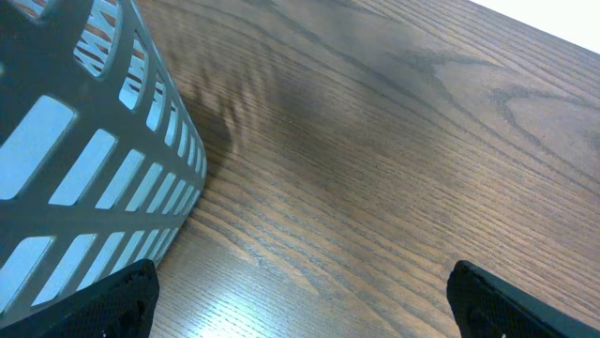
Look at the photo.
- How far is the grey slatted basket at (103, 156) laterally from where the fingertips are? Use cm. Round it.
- 6 cm to the left
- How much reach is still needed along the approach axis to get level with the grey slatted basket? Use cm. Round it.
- 2 cm
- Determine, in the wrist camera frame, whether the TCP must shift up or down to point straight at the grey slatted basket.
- Up
